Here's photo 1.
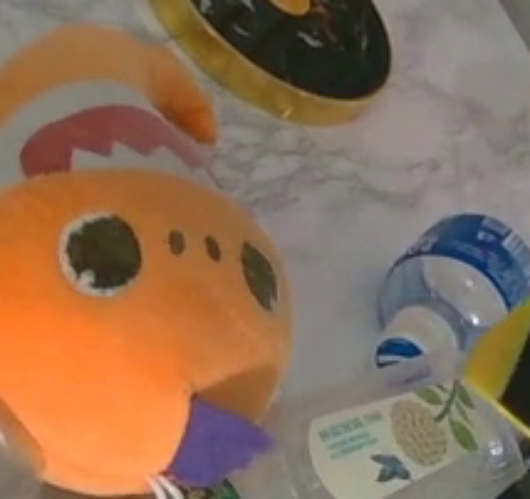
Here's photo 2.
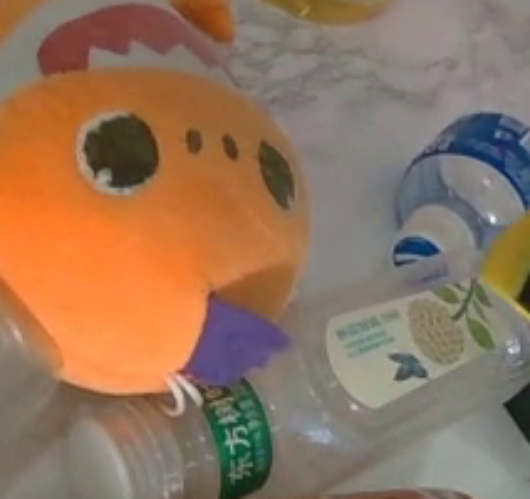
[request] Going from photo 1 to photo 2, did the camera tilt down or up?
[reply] Down
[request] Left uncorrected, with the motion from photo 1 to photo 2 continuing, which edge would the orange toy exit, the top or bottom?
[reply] Top
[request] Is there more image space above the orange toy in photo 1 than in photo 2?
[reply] Yes
